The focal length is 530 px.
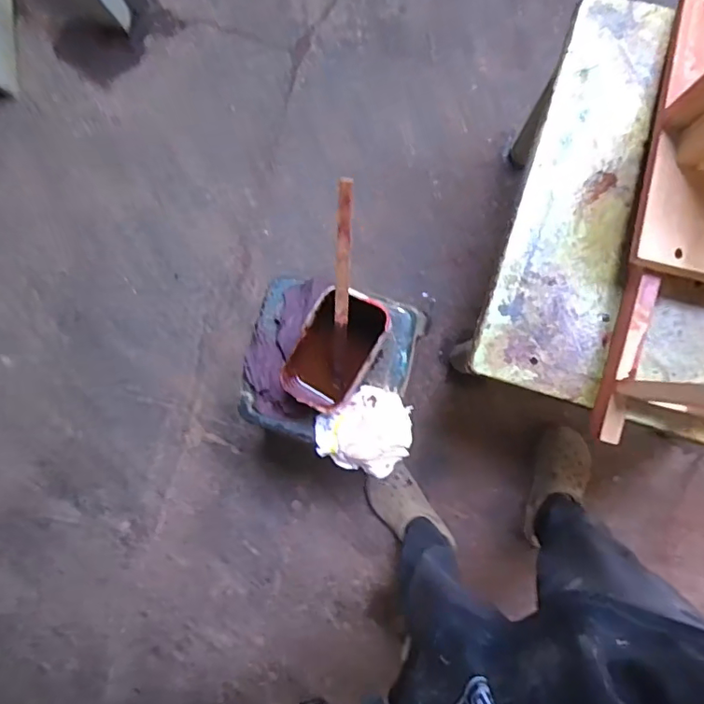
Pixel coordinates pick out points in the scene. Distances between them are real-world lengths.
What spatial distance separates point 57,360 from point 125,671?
77.7 cm

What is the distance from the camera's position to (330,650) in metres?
1.29

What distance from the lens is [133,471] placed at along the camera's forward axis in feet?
4.28

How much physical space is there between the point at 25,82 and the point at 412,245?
1141 millimetres

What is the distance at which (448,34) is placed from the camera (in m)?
1.31

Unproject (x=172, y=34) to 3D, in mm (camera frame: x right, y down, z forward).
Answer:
(-485, -858, 1393)

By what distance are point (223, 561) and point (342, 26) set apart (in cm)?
139.3

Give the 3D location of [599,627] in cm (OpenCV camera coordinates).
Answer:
(24.0, 26.7, 52.4)

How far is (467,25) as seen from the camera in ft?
4.30

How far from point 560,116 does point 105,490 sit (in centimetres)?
124.5

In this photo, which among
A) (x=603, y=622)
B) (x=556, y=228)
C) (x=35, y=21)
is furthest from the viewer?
(x=35, y=21)

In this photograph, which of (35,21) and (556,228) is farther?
(35,21)

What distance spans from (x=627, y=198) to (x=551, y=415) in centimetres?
63.9

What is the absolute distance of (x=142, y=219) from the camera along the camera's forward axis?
135.2cm

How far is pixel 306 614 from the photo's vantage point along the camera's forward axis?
4.285ft

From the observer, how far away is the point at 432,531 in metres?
1.18

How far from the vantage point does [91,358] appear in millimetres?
1337

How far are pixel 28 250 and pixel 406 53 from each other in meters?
1.10

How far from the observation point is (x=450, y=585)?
748 mm

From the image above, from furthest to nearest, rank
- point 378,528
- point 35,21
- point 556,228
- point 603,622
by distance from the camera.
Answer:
1. point 35,21
2. point 378,528
3. point 556,228
4. point 603,622

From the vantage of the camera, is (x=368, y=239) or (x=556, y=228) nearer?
(x=556, y=228)

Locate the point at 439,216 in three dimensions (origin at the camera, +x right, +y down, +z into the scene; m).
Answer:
(0.219, -0.343, 1.329)

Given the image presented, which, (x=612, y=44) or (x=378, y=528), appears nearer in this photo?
(x=612, y=44)
